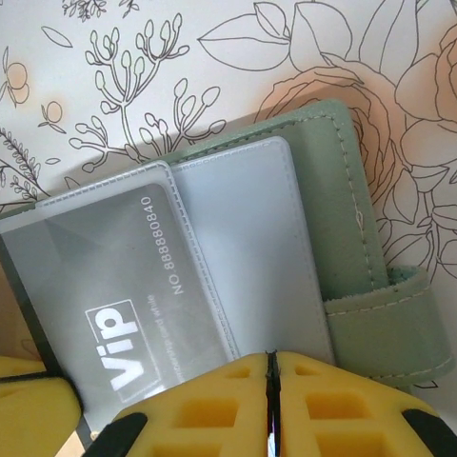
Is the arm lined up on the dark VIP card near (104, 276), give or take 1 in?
No.
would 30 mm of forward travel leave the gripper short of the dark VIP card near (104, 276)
No.
